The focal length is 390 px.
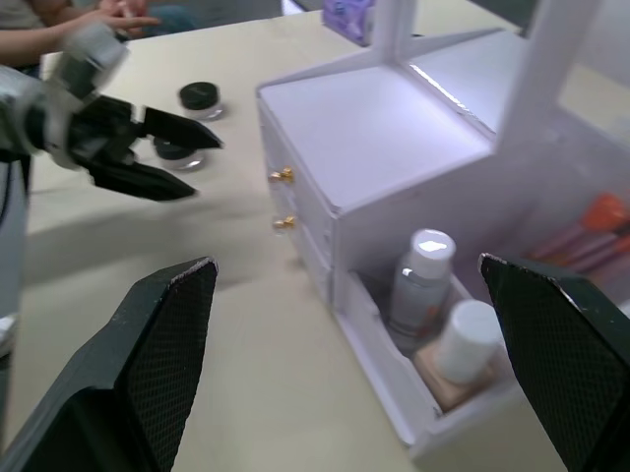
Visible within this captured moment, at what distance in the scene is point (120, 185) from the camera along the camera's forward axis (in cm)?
30.0

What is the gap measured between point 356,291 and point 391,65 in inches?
8.22

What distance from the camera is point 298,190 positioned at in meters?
0.274

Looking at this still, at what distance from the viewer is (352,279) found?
0.256 m

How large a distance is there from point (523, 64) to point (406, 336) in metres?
0.171

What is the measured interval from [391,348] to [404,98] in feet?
0.624

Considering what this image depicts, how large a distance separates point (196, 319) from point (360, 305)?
0.597 ft

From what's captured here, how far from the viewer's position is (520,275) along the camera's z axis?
86 mm

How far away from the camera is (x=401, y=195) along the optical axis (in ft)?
0.751

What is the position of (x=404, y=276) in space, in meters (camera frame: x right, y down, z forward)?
(0.053, 0.027, 0.234)

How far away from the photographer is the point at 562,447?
2.80 inches

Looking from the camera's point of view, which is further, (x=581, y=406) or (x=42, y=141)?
(x=42, y=141)

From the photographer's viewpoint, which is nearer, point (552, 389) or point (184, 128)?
point (552, 389)

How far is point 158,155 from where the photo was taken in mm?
422

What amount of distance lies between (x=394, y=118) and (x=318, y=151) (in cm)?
6.9

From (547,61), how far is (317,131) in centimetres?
14.3

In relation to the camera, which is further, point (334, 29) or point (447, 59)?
point (334, 29)

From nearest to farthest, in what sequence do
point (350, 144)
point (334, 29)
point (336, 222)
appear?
point (336, 222) < point (350, 144) < point (334, 29)

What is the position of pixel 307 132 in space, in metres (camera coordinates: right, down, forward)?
(-0.007, -0.071, 0.275)

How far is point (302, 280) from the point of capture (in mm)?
330

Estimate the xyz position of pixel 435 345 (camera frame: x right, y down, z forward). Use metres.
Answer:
(0.066, 0.063, 0.214)

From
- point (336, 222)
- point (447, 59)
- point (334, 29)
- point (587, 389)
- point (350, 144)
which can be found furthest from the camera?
point (334, 29)

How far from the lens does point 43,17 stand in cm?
90.9
